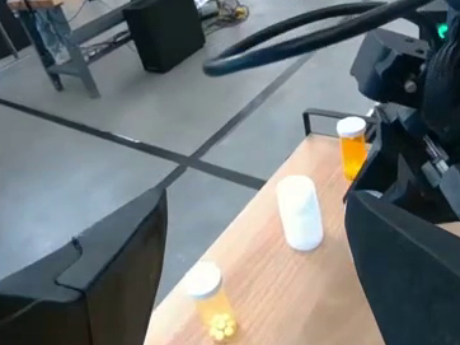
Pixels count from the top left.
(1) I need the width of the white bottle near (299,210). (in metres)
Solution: Roughly 0.032 metres
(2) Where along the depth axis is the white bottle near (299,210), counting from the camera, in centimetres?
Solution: Roughly 34.0 centimetres
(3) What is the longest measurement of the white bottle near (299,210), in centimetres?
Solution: Roughly 6.8 centimetres
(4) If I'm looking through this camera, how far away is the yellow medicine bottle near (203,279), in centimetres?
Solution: Roughly 28.2 centimetres
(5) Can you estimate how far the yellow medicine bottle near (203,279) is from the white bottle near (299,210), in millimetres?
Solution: Roughly 102 millimetres
